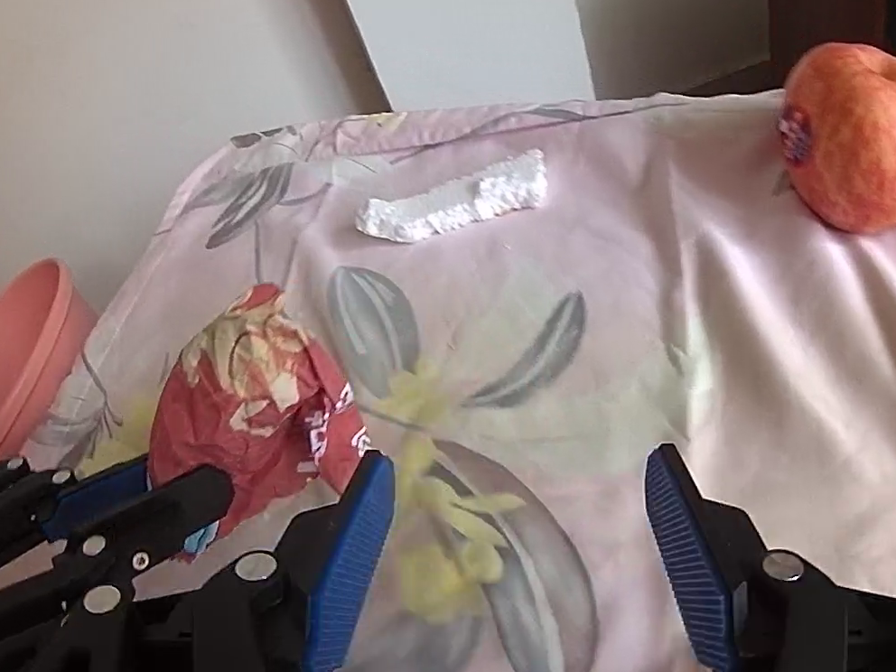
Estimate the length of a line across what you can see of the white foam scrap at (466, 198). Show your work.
Actual size ≈ 9.6 cm
Edge pixels: (361, 231), (546, 174)
Apparent size = √((546 - 361)² + (231 - 174)²) = 194 px
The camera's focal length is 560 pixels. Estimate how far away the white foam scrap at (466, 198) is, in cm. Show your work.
Distance from the camera = focal length · actual size / apparent size = 560 · 9.6 / 194 = 27.7 cm
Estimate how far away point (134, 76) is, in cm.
54.9
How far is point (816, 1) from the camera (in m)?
0.53
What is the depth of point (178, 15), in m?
0.53
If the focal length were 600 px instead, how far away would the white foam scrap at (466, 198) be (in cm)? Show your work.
Distance from the camera = focal length · actual size / apparent size = 600 · 9.6 / 194 = 29.7 cm
